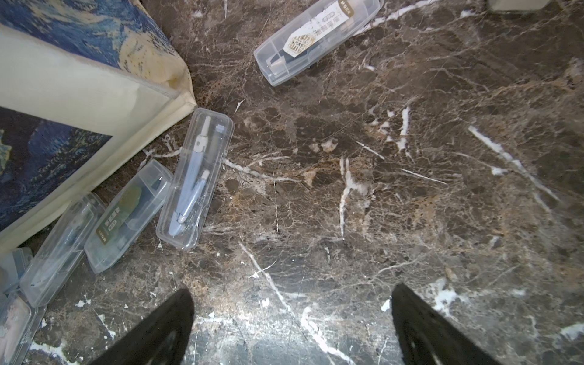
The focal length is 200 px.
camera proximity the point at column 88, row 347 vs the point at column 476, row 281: The point at column 476, row 281
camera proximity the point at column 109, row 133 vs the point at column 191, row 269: The point at column 109, row 133
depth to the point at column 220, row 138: 21.5 cm
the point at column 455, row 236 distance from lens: 17.8 cm
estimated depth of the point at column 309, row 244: 20.2 cm
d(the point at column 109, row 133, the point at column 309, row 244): 20.8 cm
